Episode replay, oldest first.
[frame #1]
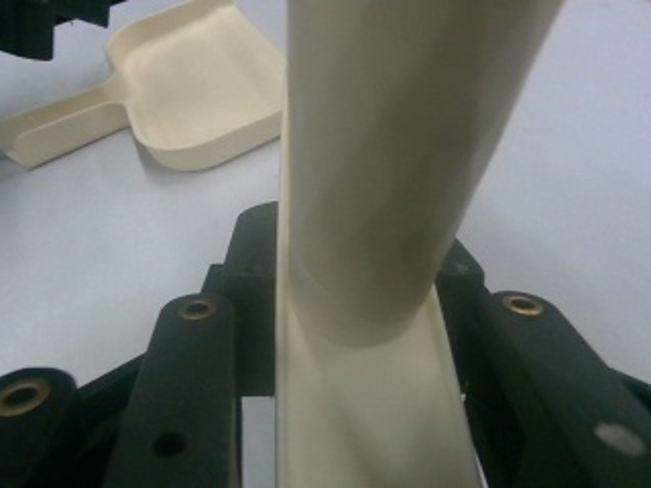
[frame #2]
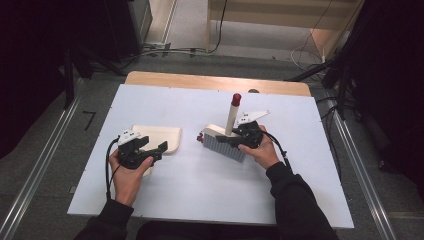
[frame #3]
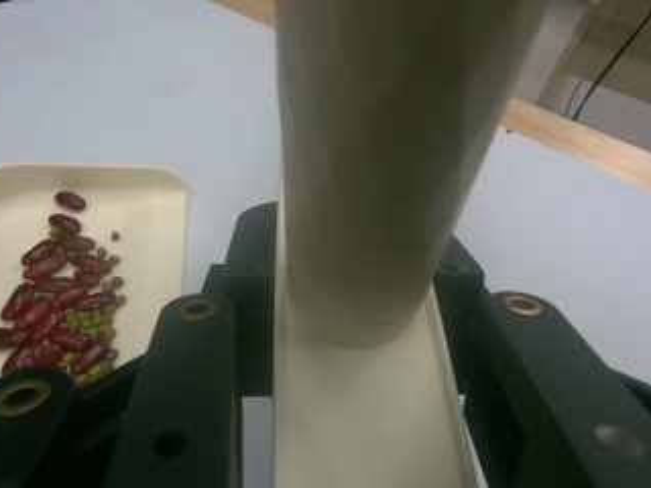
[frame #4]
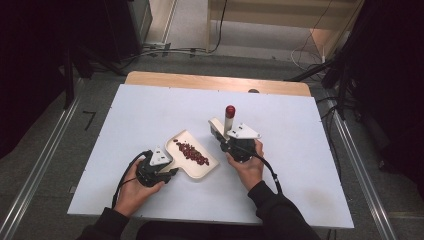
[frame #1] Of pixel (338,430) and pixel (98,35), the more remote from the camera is pixel (98,35).
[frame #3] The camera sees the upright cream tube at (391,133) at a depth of 5.0 cm.
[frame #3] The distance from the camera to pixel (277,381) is 7.3 cm.
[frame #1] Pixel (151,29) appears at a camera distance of 32.2 cm.
